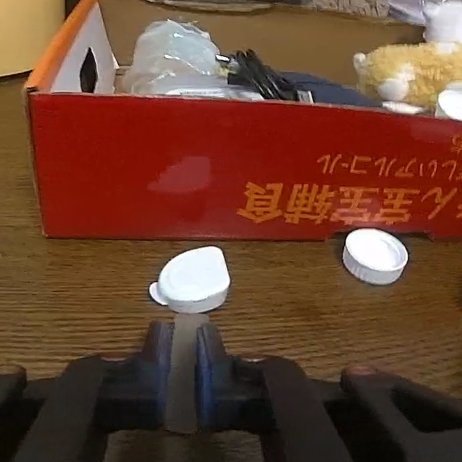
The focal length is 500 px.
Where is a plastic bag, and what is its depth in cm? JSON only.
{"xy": [171, 50], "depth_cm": 30.3}
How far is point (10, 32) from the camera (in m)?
0.37
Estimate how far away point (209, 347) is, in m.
0.11
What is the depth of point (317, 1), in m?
0.50
